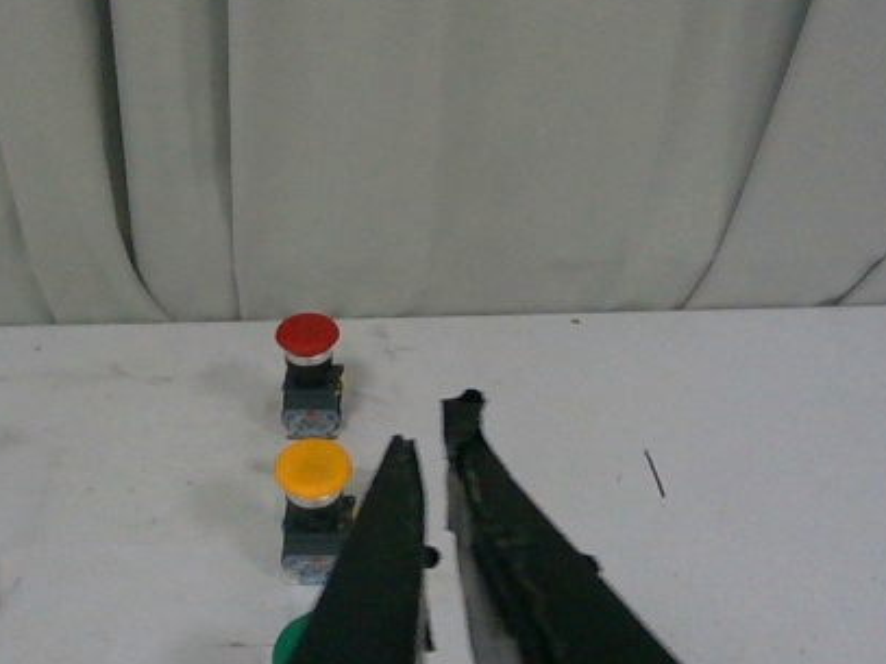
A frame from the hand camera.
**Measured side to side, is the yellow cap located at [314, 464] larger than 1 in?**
Yep.

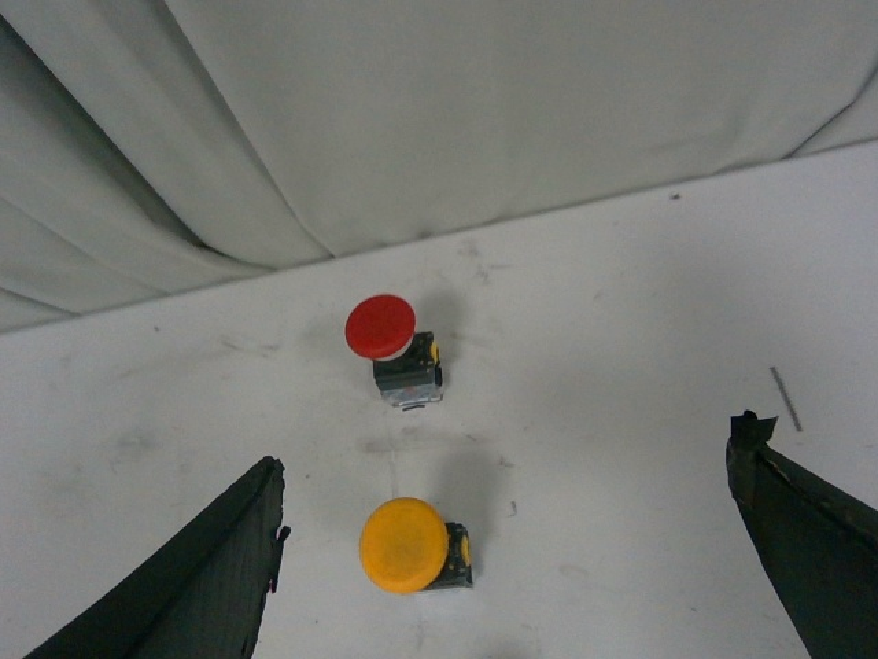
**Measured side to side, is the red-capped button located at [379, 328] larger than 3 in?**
Nope.

